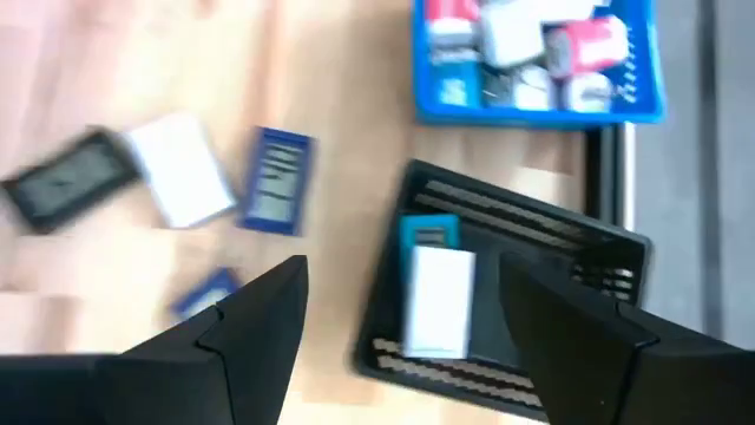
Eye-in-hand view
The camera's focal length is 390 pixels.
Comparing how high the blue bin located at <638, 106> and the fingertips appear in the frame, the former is higher.
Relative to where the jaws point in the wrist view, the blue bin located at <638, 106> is 0.033 m up.
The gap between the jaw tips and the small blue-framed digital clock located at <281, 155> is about 0.151 m.
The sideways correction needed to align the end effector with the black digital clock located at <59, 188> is 0.187 m to the left.
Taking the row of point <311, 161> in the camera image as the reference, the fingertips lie below it.
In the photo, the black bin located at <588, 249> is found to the right of the gripper.
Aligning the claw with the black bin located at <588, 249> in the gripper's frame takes 0.129 m to the right and 0.057 m down.
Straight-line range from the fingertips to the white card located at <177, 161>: 0.173 m.
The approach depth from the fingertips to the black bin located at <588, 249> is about 0.132 m.
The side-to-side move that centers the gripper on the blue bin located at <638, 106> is 0.151 m to the right.
